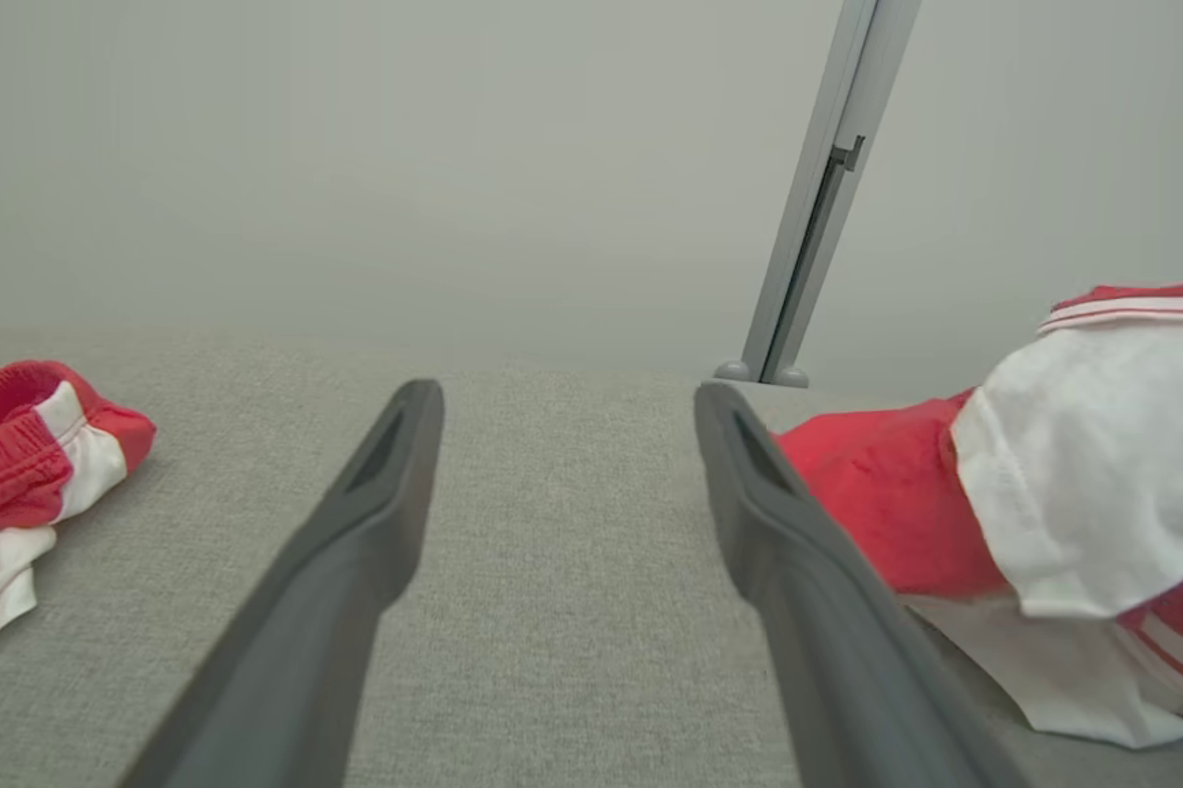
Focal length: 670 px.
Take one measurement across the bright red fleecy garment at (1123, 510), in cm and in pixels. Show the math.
Real size ≈ 16.5 cm
Edge pixels: (1123, 290), (1123, 743)
Size in pixels = 743 − 290 = 453 px
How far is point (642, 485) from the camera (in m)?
0.331
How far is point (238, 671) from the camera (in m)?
0.060
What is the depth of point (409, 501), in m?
0.083
